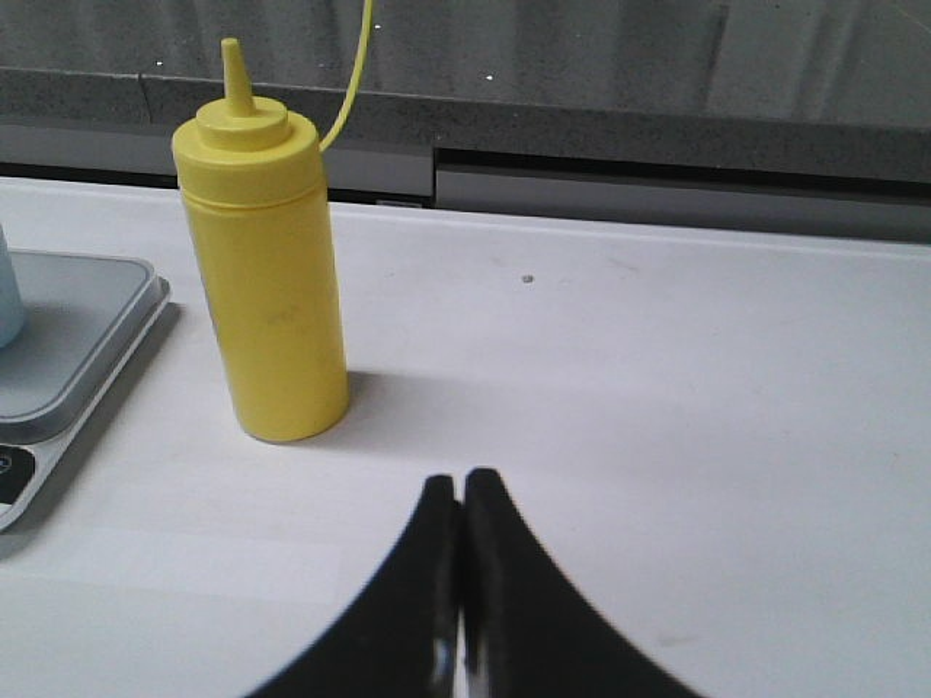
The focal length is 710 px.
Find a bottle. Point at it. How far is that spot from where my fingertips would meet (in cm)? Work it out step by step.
Where the fingertips would meet: at (479, 528), depth: about 11.7 cm
Bottle: at (248, 156), depth: about 29.1 cm
Ahead = object depth - fingertip depth = 29.1 - 11.7 = 17.4 cm
Right of the fingertips: about -8.9 cm
Down from the fingertips: about -10.3 cm
Straight-line distance = sqrt(ahead^2 + right^2 + down^2) = sqrt(17.4^2 + (-8.9)^2 + (-10.3)^2) = 22.1 cm
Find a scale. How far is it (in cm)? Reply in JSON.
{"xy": [92, 306], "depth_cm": 41.9}
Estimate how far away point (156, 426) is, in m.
0.40
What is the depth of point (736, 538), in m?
0.35
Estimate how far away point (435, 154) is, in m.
0.58
